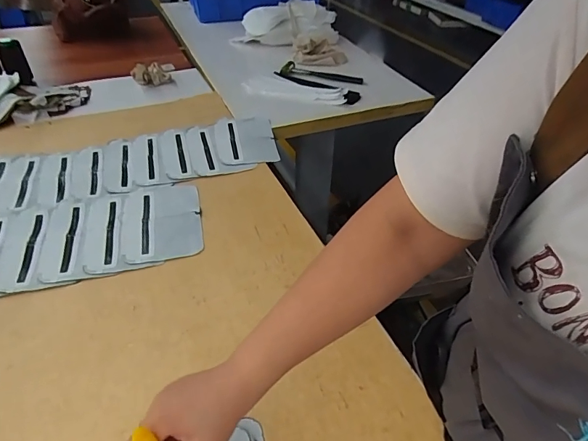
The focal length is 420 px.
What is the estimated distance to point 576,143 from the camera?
0.200 metres

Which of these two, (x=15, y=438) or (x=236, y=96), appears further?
(x=236, y=96)

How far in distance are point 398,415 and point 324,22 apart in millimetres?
1176

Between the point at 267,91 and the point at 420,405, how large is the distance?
2.757 feet

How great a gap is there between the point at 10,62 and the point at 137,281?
34.35 inches

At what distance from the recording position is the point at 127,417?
0.482 m

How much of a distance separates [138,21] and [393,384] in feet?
4.677

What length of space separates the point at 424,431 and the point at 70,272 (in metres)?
0.532

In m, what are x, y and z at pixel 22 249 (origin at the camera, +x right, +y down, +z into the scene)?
(-0.428, 0.045, 0.660)

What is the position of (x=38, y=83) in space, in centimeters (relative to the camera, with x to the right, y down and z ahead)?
(-70.2, -37.8, 115.0)

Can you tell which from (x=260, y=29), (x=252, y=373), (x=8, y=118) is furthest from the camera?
(x=260, y=29)

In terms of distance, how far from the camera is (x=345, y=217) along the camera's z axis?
153.9 centimetres

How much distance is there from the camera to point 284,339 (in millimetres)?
358

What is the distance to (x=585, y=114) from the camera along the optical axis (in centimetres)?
19.5

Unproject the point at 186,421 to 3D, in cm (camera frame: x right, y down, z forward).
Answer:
(-8.8, 16.5, 34.2)

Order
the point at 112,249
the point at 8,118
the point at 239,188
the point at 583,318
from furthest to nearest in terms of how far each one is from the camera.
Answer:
the point at 8,118
the point at 239,188
the point at 112,249
the point at 583,318

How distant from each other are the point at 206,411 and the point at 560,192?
0.985ft

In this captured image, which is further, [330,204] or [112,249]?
[330,204]

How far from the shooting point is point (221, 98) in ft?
3.531

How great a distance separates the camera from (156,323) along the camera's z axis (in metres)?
0.572

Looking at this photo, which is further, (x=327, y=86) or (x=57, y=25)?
(x=57, y=25)

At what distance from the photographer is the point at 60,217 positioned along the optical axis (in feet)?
2.366

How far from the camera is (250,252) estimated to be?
2.229 feet
